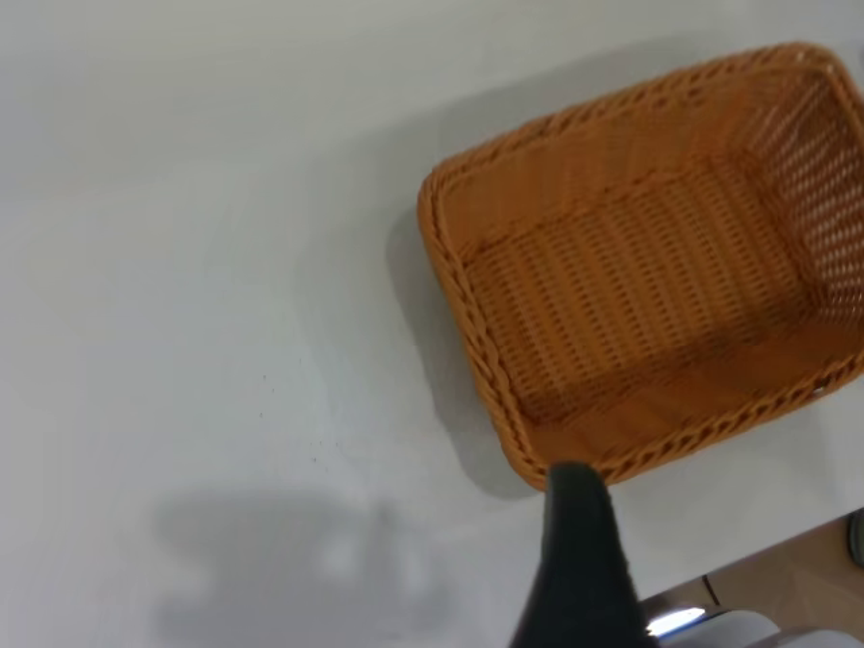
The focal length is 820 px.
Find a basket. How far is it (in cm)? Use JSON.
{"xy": [635, 270], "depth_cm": 55.7}
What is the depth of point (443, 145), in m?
0.56
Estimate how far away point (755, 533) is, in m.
0.55
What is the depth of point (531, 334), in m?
0.54
